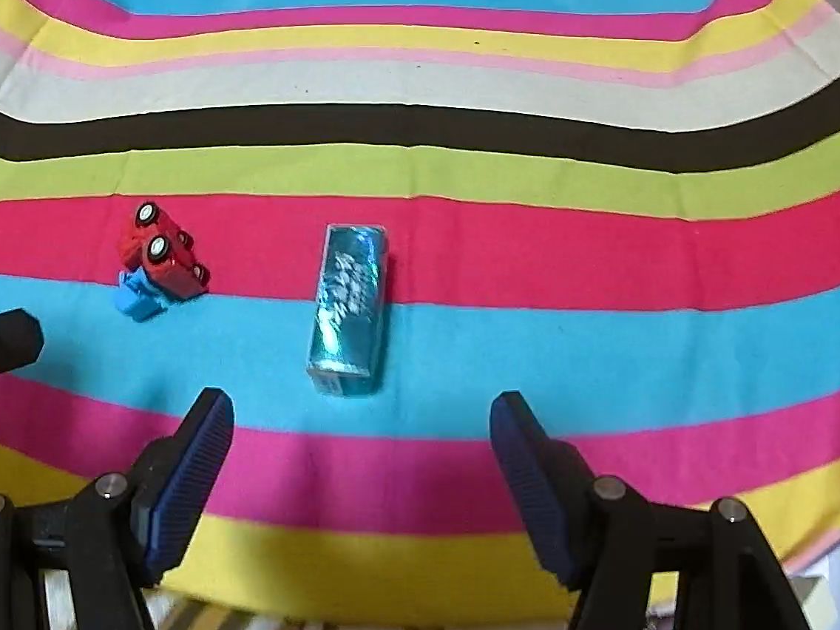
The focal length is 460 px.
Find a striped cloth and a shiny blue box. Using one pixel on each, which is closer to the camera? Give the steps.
Striped cloth: at (628, 160), depth ~ 26.6 cm
Shiny blue box: at (349, 296), depth ~ 18.4 cm
Comparison: 18.4 < 26.6
Closer to the camera: shiny blue box
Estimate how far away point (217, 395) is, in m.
0.108
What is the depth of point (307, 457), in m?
0.181
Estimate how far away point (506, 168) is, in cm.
26.3
